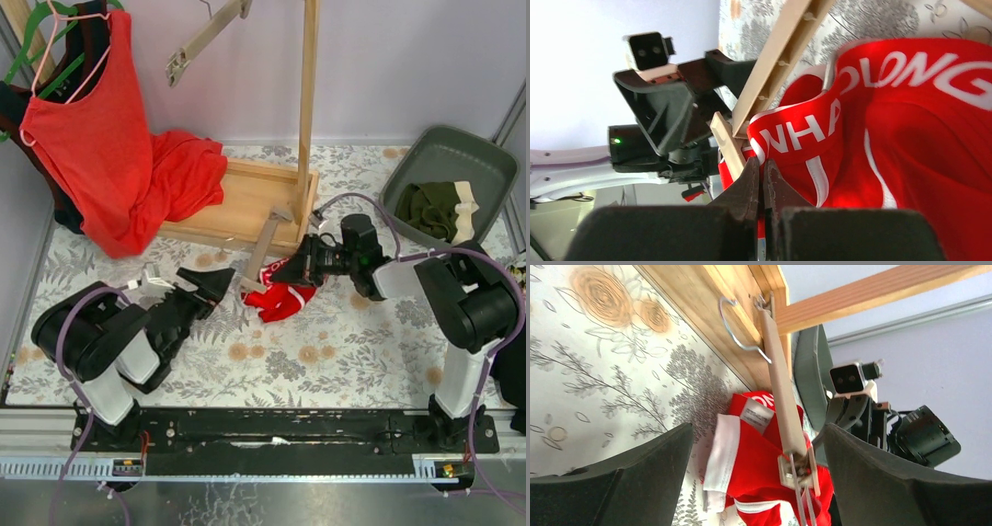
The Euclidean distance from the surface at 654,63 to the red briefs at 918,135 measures 29.0 cm.
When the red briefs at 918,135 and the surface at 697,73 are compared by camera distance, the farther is the surface at 697,73.
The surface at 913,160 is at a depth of 13.4 cm.
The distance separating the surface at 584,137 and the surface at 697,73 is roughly 64.0 cm.
